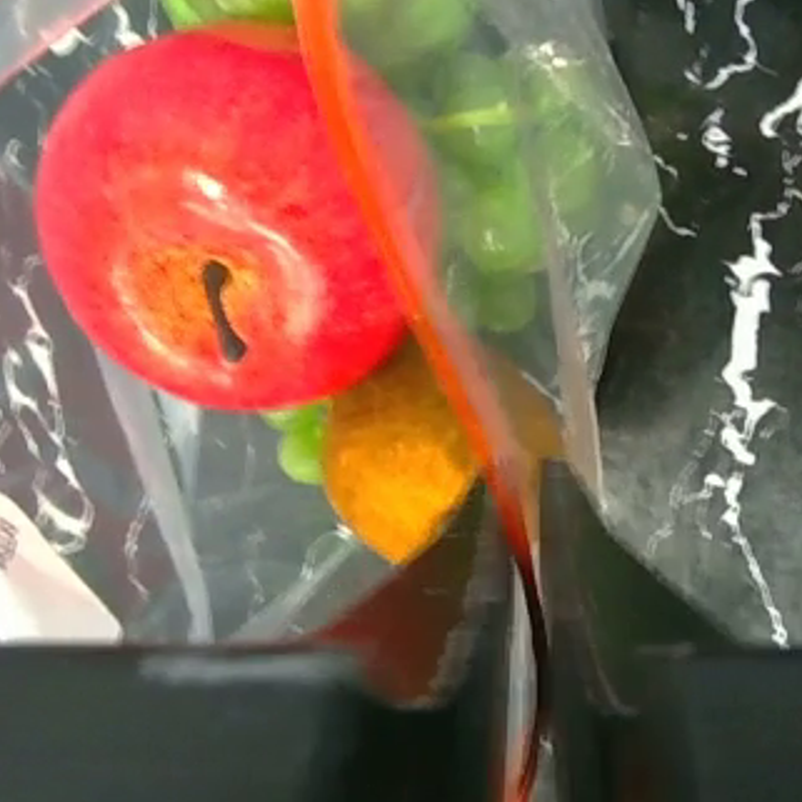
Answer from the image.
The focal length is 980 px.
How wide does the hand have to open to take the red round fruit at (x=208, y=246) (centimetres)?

approximately 6 cm

